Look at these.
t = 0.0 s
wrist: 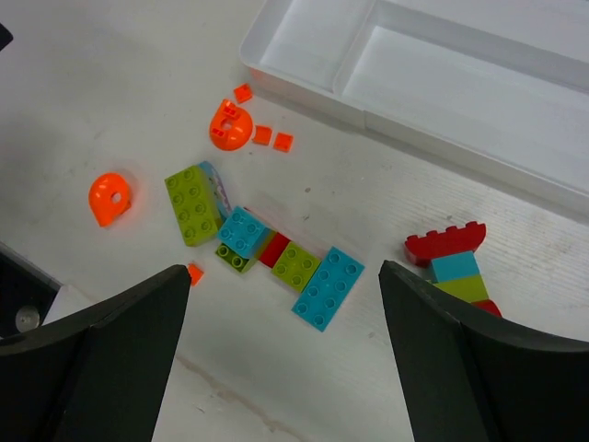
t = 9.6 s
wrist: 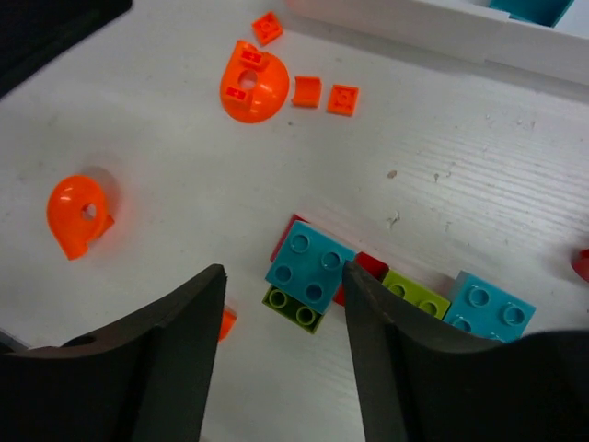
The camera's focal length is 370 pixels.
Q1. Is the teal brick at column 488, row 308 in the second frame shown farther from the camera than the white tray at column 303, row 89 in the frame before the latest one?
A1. No.

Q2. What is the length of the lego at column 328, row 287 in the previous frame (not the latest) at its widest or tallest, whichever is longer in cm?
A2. 6.3

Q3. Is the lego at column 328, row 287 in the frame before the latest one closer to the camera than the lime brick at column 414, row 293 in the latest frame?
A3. No.

